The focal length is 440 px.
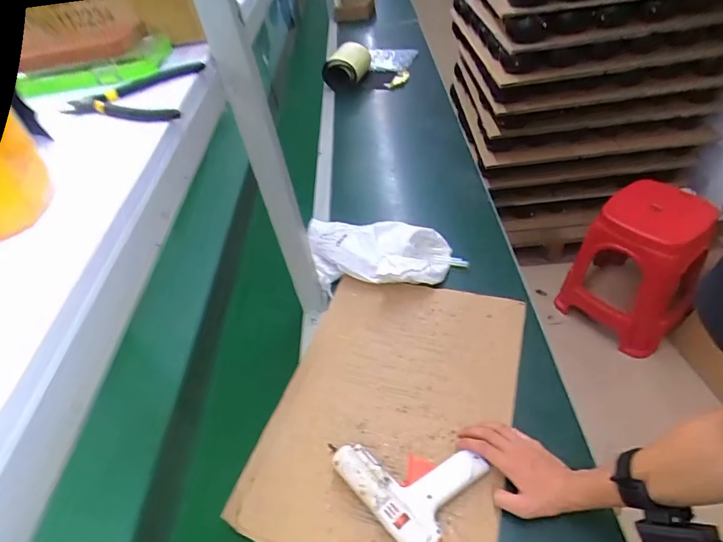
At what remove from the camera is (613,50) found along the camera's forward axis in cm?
129.1

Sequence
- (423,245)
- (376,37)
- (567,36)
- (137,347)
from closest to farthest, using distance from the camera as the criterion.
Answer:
(423,245), (137,347), (567,36), (376,37)

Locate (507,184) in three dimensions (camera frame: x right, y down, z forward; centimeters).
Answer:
(54.2, -32.1, 163.5)

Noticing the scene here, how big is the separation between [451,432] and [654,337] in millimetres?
1096

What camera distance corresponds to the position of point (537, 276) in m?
1.774

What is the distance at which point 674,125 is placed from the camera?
1.514 m

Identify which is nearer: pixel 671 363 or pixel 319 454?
pixel 319 454

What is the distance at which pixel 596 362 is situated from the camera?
5.299 feet

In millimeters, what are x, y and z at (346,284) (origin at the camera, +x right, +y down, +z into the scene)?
(-31, 28, 910)

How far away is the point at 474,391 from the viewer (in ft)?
2.360

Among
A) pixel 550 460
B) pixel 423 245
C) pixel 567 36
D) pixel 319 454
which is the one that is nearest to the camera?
pixel 550 460

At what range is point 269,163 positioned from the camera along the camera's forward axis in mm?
658

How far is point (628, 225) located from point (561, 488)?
39.62 inches

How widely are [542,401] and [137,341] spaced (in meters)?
0.863

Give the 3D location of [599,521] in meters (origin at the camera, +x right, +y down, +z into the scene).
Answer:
(0.306, 0.322, 0.568)

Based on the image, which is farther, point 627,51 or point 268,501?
point 627,51

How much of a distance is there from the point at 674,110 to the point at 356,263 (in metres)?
1.334

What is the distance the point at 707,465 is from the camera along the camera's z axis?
0.389 metres

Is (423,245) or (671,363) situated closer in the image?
(423,245)

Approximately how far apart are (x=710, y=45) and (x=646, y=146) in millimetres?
333

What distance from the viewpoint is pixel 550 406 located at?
0.661 meters

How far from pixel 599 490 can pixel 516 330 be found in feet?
1.034

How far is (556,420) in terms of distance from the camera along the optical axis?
25.50 inches
